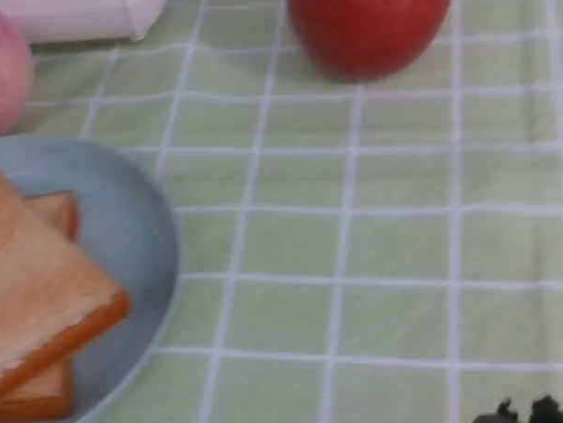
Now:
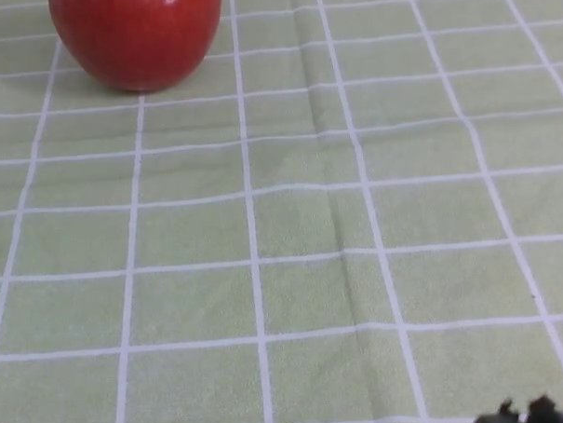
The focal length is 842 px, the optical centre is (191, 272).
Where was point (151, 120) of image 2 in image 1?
[367, 114]
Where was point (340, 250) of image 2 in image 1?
[536, 280]
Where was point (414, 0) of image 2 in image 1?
out of view
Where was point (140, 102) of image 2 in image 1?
[358, 92]
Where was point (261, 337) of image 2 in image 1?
[453, 363]
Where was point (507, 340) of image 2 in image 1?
out of view
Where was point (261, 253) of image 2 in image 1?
[462, 275]
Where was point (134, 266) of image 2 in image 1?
[343, 275]
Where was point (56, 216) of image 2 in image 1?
[274, 214]
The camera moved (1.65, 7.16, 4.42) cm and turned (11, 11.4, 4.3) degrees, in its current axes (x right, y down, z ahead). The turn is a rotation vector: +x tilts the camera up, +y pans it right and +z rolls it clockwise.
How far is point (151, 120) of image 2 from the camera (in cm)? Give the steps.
Match in image 1: (367, 114)
Lens distortion: small
Without the rotation = (367, 114) rotated by (-11, -11.4, -4.3) degrees = (189, 273)
Parallax in y = 273 − 120 = 153 px
Pixels from centre = 273 − 272 = 1 px
Depth = (focal length × move down − pixels from centre × move ahead) ÷ parallax = (842 × 7.16 − 1 × 4.42) ÷ 153 = (6028.72 − 4.42) ÷ 153 = 6024.3 ÷ 153 = 39.4 cm
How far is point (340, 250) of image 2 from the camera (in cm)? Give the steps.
Match in image 1: (536, 280)
Lens distortion: small
Without the rotation = (536, 280) rotated by (-11, -11.4, -4.3) degrees = (362, 420)
Parallax in y = 420 − 250 = 170 px
Pixels from centre = 420 − 272 = 148 px
Depth = (focal length × move down − pixels from centre × move ahead) ÷ parallax = (842 × 7.16 − 148 × 4.42) ÷ 170 = (6028.72 − 654.16) ÷ 170 = 5374.56 ÷ 170 = 31.6 cm
